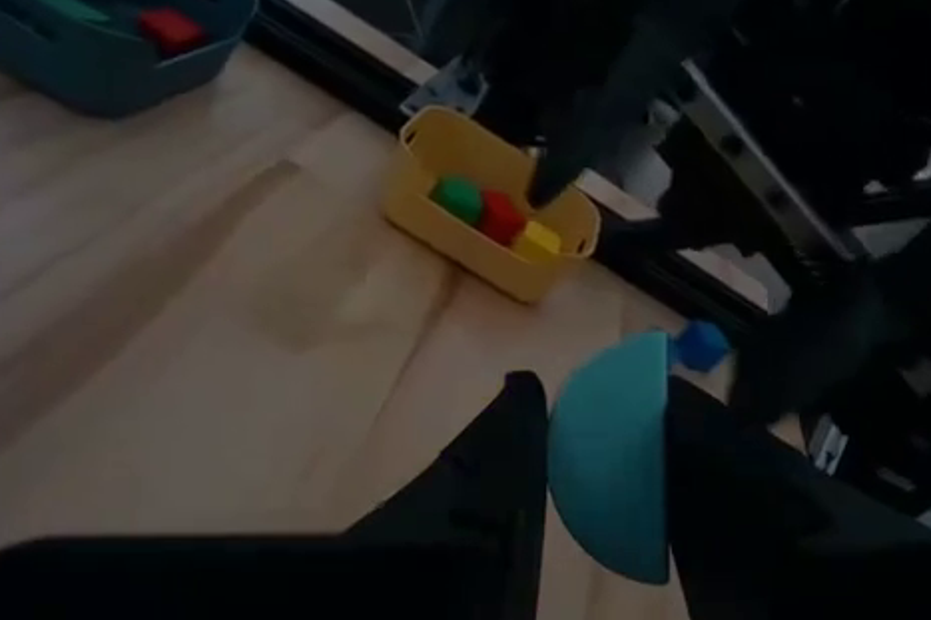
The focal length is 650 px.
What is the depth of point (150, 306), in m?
0.30
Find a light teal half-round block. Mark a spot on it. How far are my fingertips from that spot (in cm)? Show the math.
Where the fingertips would meet: at (609, 413), depth: about 11.0 cm
Light teal half-round block: at (605, 457), depth: about 8.8 cm
Ahead = object depth - fingertip depth = 8.8 - 11.0 = -2.2 cm
Right of the fingertips: about -0.3 cm
Down from the fingertips: about 0.2 cm
Total distance = sqrt(ahead^2 + right^2 + down^2) = sqrt((-2.2)^2 + (-0.3)^2 + 0.2^2) = 2.2 cm
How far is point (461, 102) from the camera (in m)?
0.57
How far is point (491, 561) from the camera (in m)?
0.05
